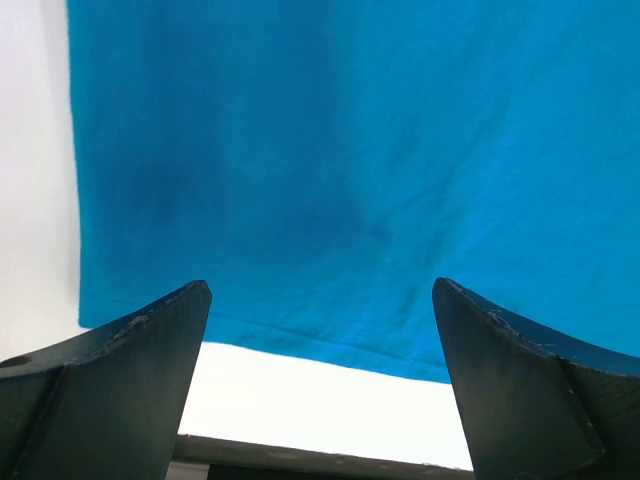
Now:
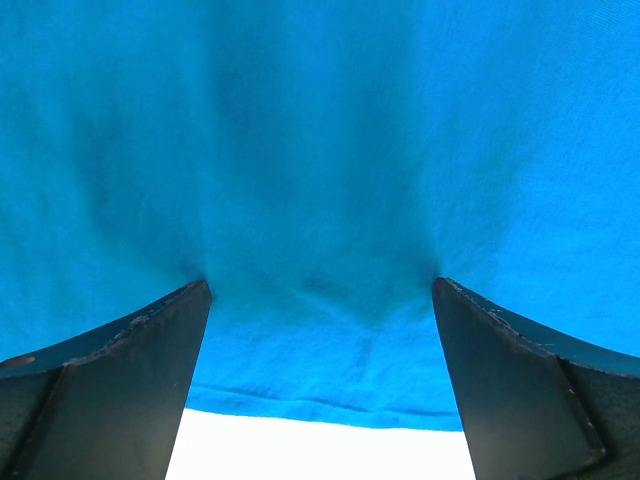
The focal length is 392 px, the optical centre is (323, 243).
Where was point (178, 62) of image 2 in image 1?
[305, 33]
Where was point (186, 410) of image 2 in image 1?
[238, 350]
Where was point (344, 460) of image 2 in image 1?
[370, 415]
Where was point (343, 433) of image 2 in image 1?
[374, 385]
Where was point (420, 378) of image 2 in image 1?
hidden
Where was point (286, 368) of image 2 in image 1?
[339, 311]
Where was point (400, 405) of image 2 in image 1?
[430, 356]
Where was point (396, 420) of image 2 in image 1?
[425, 371]
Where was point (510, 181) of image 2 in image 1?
[538, 160]
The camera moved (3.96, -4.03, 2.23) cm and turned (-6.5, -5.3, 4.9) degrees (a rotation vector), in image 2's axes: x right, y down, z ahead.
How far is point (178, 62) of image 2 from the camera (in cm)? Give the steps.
Same point in image 1: (305, 33)
Lens distortion: small
With the camera's turn undone = (305, 33) rotated by (6.5, 5.3, -4.9) degrees = (320, -27)
Disparity in x = 320 - 178 = 142 px
Pixels from centre = 320 - 323 = -3 px
Depth = (focal length * move right - pixels from centre * move ahead) / disparity = (392 * 3.96 - (-3) * 2.23) / 142 = (1552.32 - (-6.69)) / 142 = 1559.01 / 142 = 11.0 cm
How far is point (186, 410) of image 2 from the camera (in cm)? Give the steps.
Same point in image 1: (238, 350)
Lens distortion: small
With the camera's turn undone = (238, 350) rotated by (6.5, 5.3, -4.9) degrees = (284, 307)
Disparity in y = 307 - 410 = -103 px
Pixels from centre = 307 - 243 = 64 px
Depth = (focal length * move down - pixels from centre * move ahead) / disparity = (392 * (-4.03) - 64 * 2.23) / (-103) = (-1579.76 - 142.72) / (-103) = -1722.48 / (-103) = 16.7 cm
